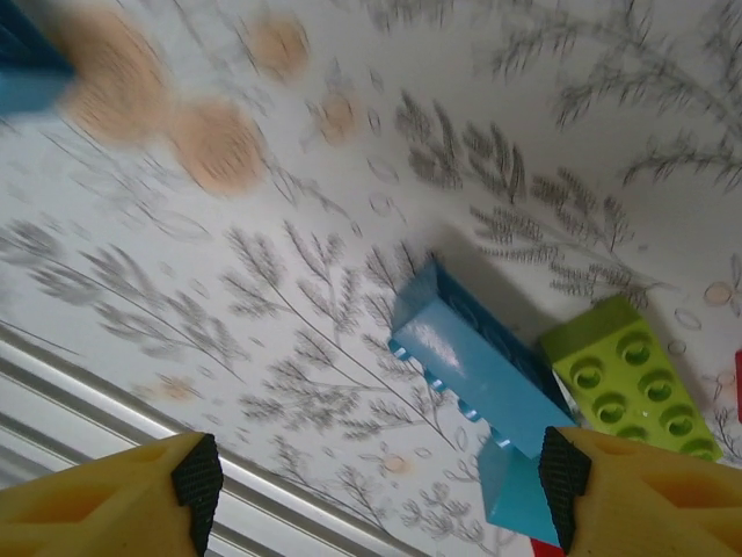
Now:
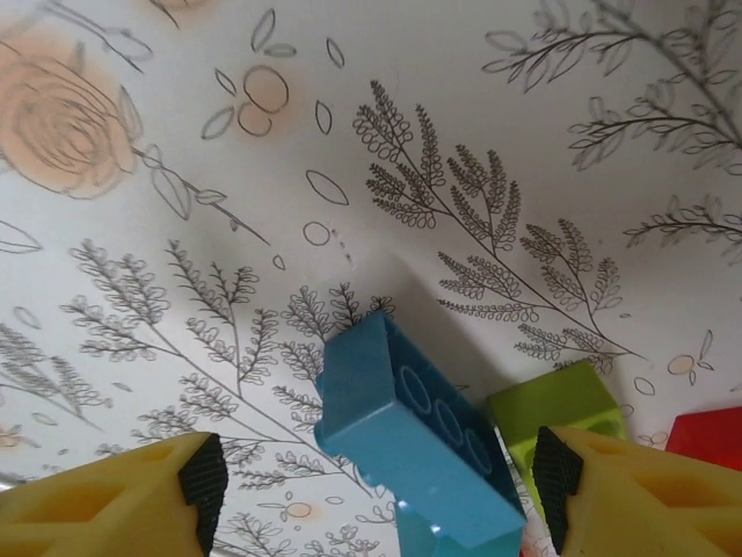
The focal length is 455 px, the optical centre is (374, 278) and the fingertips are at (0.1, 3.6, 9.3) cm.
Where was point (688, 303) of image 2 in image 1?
[700, 230]
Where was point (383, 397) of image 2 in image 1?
[429, 300]
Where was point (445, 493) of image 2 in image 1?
[497, 391]
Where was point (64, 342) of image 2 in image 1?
[220, 306]
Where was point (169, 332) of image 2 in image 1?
[286, 292]
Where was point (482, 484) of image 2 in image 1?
[531, 386]
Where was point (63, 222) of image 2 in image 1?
[222, 215]
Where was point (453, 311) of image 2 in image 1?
[491, 256]
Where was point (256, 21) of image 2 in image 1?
[327, 66]
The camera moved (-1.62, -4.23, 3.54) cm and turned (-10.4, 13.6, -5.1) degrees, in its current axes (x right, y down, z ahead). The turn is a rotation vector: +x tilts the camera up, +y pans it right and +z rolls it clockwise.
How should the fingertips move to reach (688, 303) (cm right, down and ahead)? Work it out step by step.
Match in image 1: (700, 230)
Lens distortion: small
Without the rotation = (700, 230) rotated by (10.4, -13.6, 5.1) degrees = (570, 178)
Shift in y = 178 - 303 = -125 px
Pixels from centre = 178 - 278 = -100 px
Depth = (focal length · move down - pixels from centre · move ahead) / shift = (455 · (-4.23) - (-100) · 3.54) / (-125) = (-1924.65 - (-354)) / (-125) = -1570.65 / (-125) = 12.6 cm
Right of the camera = (x - centre x) · depth / focal length = (688 - 374) · 12.6 / 455 = 8.7 cm
Down from the camera = (y - centre y) · depth / focal length = (303 - 278) · 12.6 / 455 = 0.7 cm
Offset = (right, down, depth) - fingertips = (8.7, 0.7, 12.6) - (0.1, 3.6, 9.3) = (8.6, -2.9, 3.3) cm
If I closed now, would that point be between the fingertips? no
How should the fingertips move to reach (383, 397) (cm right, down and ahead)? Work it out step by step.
Match in image 1: (429, 300)
Lens distortion: small
Without the rotation = (429, 300) rotated by (10.4, -13.6, 5.1) degrees = (322, 217)
Shift in y = 217 - 397 = -180 px
Pixels from centre = 217 - 278 = -61 px
Depth = (focal length · move down - pixels from centre · move ahead) / shift = (455 · (-4.23) - (-61) · 3.54) / (-180) = (-1924.65 - (-215.94)) / (-180) = -1708.71 / (-180) = 9.5 cm
Right of the camera = (x - centre x) · depth / focal length = (383 - 374) · 9.5 / 455 = 0.2 cm
Down from the camera = (y - centre y) · depth / focal length = (397 - 278) · 9.5 / 455 = 2.5 cm
Offset = (right, down, depth) - fingertips = (0.2, 2.5, 9.5) - (0.1, 3.6, 9.3) = (0.1, -1.1, 0.2) cm
If I closed now, would that point be between the fingertips? maybe
